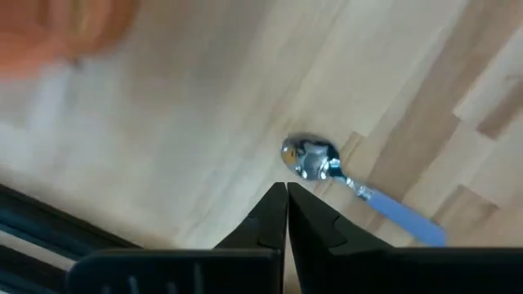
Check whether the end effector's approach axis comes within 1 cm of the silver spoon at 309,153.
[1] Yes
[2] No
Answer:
2
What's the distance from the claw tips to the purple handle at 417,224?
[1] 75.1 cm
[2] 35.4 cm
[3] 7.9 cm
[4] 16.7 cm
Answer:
4
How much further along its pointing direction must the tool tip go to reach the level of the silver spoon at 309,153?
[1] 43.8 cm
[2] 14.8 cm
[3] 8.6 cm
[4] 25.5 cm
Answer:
3
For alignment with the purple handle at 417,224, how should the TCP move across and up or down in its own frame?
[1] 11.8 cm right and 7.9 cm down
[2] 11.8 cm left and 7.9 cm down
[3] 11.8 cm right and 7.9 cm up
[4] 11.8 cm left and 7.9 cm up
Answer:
1
